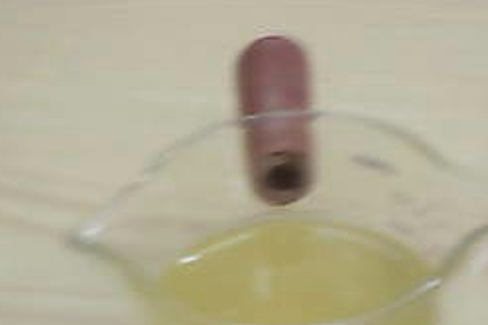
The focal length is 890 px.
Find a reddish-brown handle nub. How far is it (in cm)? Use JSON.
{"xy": [274, 93], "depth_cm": 19.7}
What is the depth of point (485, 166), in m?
0.245
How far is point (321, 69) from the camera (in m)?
0.289
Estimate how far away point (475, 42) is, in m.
0.294
